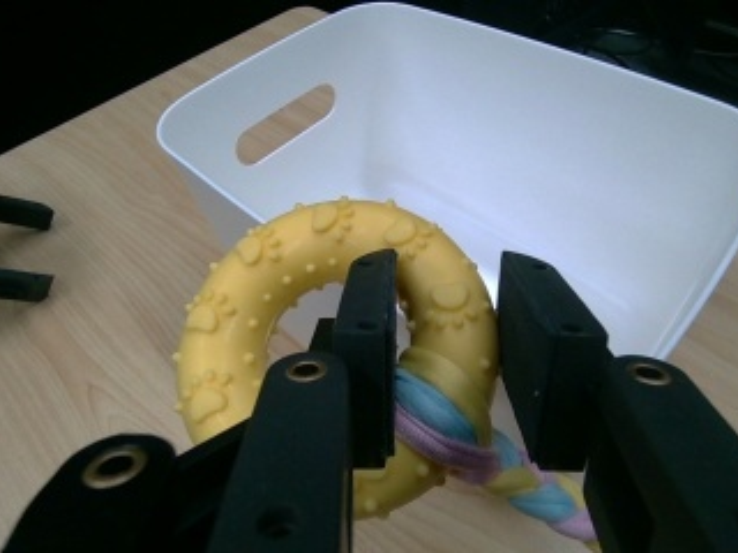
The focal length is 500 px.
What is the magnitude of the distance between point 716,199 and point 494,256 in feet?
0.487

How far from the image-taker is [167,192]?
1.506 feet

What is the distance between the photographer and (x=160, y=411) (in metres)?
0.327

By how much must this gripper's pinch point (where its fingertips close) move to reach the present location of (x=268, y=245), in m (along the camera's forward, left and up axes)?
(0.002, 0.040, 0.013)

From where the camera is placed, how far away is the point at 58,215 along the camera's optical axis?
460mm

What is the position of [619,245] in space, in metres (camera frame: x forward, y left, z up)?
(0.304, -0.158, 0.020)

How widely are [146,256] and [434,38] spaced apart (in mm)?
276

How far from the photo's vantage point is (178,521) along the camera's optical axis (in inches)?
2.48

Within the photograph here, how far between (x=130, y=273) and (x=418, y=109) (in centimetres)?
25.5

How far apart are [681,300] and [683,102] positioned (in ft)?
0.381

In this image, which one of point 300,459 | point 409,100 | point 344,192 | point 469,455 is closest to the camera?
point 300,459

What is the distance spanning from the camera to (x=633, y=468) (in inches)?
2.34

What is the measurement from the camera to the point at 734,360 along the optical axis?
29.1cm

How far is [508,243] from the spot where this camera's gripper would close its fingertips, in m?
0.267

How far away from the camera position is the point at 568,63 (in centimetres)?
26.1

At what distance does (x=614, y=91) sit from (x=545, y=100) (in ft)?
0.138

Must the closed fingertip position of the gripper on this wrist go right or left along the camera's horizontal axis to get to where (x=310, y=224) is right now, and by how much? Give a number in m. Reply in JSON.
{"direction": "left", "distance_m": 0.031}

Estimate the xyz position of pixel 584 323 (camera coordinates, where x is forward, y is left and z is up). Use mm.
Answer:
(75, -34, -7)

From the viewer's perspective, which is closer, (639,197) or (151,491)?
(151,491)

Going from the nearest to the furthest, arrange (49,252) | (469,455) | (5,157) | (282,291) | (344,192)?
(469,455)
(282,291)
(344,192)
(49,252)
(5,157)

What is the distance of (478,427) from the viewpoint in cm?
9.0

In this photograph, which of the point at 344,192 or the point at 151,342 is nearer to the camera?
the point at 151,342

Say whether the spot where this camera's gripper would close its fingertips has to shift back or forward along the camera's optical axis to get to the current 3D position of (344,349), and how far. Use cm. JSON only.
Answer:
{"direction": "back", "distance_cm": 3.5}

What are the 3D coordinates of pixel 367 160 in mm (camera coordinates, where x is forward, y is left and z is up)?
(398, 0, 92)

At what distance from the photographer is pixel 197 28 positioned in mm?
781

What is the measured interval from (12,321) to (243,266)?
36.6 centimetres

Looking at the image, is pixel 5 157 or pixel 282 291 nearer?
pixel 282 291
